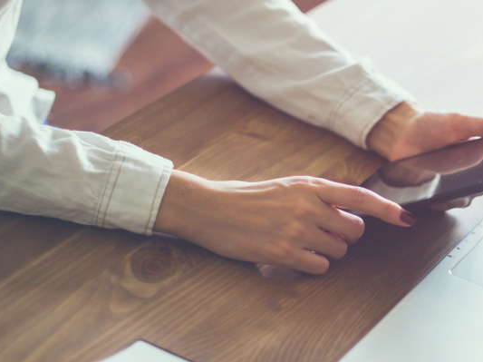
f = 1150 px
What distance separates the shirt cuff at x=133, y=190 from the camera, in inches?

Estimated at 30.8 inches.

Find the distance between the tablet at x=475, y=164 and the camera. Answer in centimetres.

Looks like 81.3 centimetres.

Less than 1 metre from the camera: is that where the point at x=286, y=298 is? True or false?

True

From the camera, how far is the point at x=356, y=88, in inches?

About 36.5 inches.

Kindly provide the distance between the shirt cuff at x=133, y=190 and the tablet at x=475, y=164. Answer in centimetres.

Estimated: 23.7 centimetres.

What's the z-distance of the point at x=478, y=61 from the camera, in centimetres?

Maybe 105.5 centimetres.

